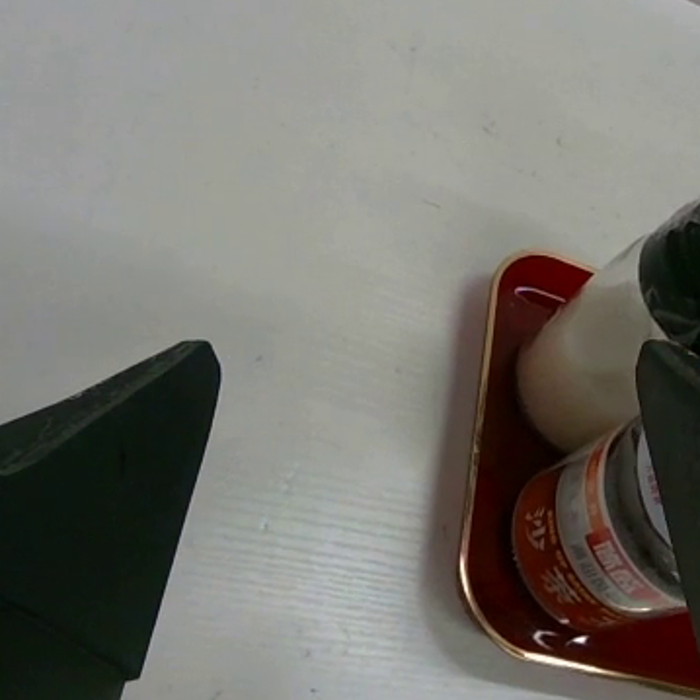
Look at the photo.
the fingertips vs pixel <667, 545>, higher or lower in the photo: higher
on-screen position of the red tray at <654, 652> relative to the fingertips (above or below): below
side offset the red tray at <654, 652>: 83 millimeters right
